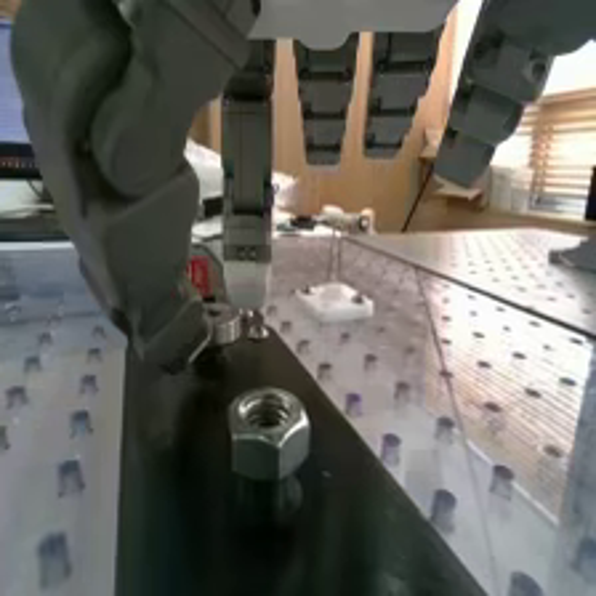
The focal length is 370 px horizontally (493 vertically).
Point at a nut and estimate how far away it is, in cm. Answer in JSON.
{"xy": [283, 440], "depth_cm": 8.0}
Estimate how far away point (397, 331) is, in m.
0.21
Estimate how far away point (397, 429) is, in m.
0.13
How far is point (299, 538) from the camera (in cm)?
8.0
